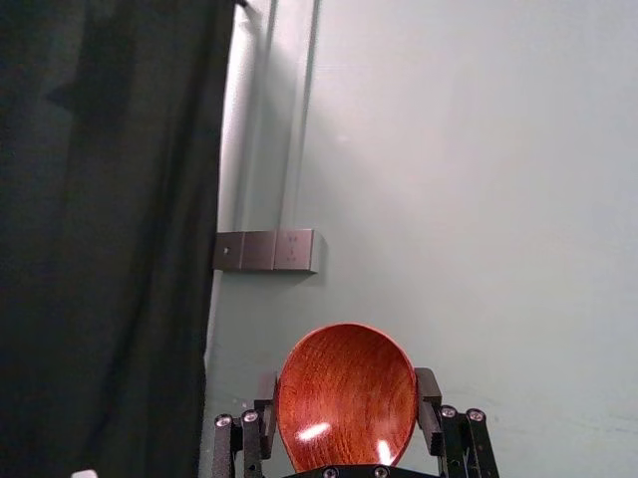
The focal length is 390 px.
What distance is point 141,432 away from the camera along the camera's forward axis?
0.809m

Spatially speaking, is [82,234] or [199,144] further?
[199,144]

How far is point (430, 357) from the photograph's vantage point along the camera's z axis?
26.78 inches

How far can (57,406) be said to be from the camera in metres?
0.718

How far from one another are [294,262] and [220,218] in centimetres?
25.4

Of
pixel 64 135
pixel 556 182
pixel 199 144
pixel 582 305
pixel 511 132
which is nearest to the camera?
pixel 582 305

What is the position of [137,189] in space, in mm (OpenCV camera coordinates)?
(-387, -107, 834)

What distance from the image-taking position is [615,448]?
541 millimetres

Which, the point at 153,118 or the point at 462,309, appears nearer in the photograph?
the point at 462,309

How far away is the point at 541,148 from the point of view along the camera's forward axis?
66.2 cm

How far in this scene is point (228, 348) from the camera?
34.87 inches

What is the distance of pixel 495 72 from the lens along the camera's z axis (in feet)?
2.372

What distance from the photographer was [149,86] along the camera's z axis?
85.7 cm

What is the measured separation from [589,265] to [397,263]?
0.304m

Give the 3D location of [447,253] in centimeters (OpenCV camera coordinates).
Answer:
(23.0, 2.4, 70.2)

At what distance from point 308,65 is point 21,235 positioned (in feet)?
2.264

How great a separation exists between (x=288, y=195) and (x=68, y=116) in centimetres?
45.9

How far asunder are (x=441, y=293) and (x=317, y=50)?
0.632m

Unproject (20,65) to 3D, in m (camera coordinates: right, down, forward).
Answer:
(-0.535, -0.314, 0.699)

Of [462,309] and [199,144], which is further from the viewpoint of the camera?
[199,144]

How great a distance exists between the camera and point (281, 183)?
2.971 feet

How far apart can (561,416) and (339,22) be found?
89.7 cm

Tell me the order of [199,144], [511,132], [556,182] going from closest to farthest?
[556,182]
[511,132]
[199,144]
